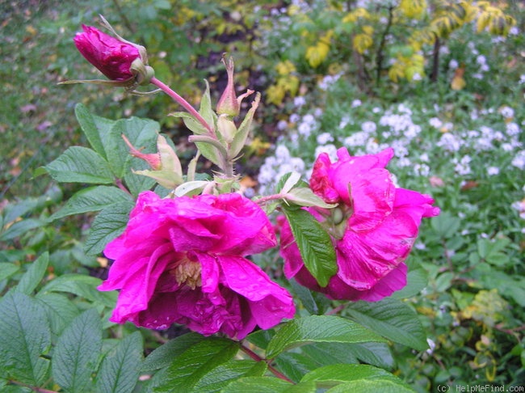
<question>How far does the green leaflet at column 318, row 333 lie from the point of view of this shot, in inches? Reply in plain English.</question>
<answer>The camera is separated from the green leaflet at column 318, row 333 by 10.9 inches.</answer>
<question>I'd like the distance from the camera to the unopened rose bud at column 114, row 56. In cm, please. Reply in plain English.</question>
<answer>From the viewpoint of this photo, the unopened rose bud at column 114, row 56 is 30.4 centimetres away.</answer>
